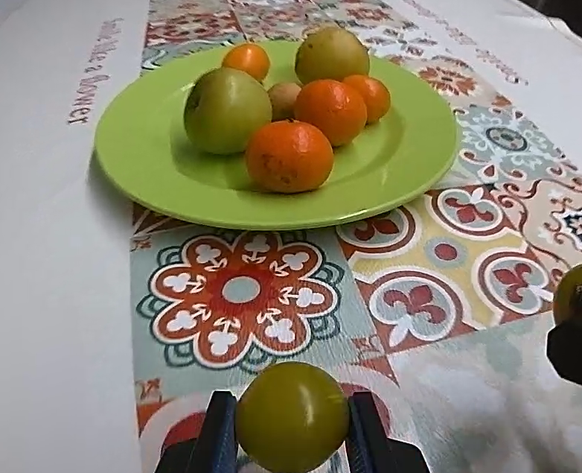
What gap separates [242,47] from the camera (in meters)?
0.304

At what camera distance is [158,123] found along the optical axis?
0.275 m

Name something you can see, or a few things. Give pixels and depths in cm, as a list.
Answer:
- green plate (163, 176): 23.2 cm
- green tomato (292, 427): 10.1 cm

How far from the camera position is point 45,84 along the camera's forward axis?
36.4 cm

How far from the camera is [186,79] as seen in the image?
0.311m

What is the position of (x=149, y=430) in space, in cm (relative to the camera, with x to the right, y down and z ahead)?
(-5.1, 6.9, 14.8)

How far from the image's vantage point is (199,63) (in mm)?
323

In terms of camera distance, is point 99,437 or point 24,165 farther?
point 24,165

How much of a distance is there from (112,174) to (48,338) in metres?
0.089

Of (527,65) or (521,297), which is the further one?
(527,65)

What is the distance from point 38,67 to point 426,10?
45.2 centimetres

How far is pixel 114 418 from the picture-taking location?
151 millimetres

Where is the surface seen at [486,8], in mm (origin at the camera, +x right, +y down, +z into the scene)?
(278, -337, 562)

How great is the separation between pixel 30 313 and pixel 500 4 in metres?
0.728

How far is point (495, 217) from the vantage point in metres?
0.231

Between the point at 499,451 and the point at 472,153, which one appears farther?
the point at 472,153

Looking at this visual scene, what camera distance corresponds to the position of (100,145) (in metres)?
0.241

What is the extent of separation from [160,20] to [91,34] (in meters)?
0.081
